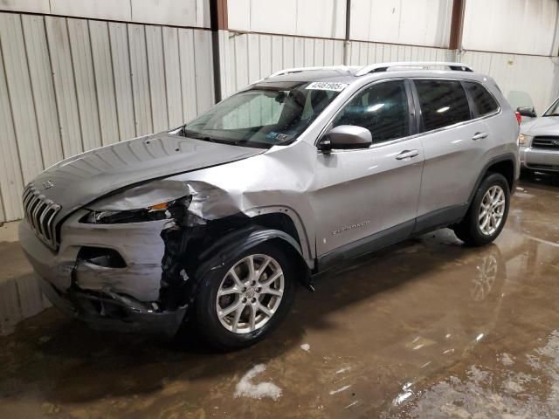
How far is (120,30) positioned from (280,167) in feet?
13.0

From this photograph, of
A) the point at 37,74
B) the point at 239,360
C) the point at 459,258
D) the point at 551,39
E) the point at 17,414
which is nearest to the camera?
the point at 17,414

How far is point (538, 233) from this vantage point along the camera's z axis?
517cm

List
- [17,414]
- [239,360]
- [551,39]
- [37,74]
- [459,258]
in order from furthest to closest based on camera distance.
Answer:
1. [551,39]
2. [37,74]
3. [459,258]
4. [239,360]
5. [17,414]

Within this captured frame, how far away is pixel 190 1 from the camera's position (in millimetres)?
6230

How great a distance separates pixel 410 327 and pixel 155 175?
200 centimetres

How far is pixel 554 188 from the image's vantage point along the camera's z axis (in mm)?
7375

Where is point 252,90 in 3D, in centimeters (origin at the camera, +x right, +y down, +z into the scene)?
(-23, -105, 399)

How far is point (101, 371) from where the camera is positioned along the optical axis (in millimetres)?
2688

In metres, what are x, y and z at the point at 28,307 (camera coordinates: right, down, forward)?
(-1.92, 0.75, 3.47)

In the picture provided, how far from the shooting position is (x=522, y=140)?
754 centimetres

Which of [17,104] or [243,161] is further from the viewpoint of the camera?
[17,104]

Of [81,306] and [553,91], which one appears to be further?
[553,91]

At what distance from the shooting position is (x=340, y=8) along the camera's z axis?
8016mm

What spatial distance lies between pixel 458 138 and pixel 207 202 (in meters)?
2.45

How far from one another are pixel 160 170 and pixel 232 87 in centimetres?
441

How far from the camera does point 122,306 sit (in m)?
2.37

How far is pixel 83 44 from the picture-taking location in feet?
17.8

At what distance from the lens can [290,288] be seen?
300 cm

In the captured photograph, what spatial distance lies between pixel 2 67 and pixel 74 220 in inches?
139

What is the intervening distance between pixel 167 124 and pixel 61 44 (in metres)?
1.61

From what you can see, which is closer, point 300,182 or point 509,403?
point 509,403

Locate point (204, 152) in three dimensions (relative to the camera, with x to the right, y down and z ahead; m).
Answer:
(-0.49, -0.37, 2.96)
